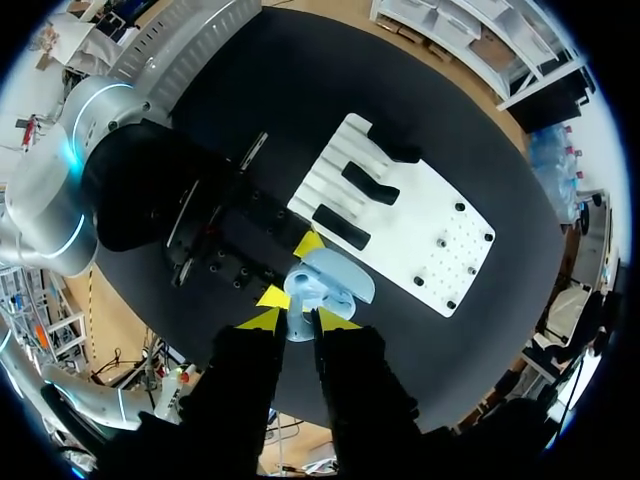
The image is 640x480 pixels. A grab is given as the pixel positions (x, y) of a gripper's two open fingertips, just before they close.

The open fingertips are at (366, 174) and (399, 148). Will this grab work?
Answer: No

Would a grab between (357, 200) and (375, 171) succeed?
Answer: Yes

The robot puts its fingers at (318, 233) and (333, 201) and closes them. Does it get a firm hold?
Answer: Yes

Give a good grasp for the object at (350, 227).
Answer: [[329, 241], [348, 211]]

